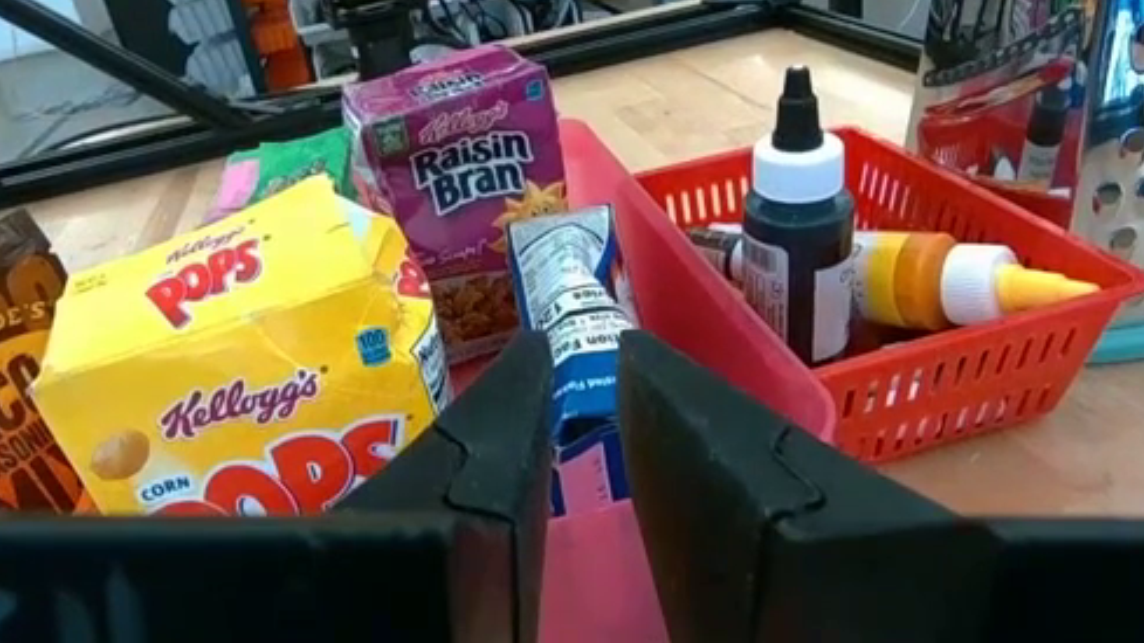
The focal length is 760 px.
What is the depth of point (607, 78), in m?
0.648
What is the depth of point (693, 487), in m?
0.074
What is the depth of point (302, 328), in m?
0.136
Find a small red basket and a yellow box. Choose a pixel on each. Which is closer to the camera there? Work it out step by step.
Small red basket: pixel (974, 379), depth ≈ 22.4 cm
Yellow box: pixel (246, 377), depth ≈ 13.6 cm
Compare the depths: 13.6 < 22.4
Closer to the camera: yellow box
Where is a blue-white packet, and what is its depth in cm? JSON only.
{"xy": [562, 246], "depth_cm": 23.5}
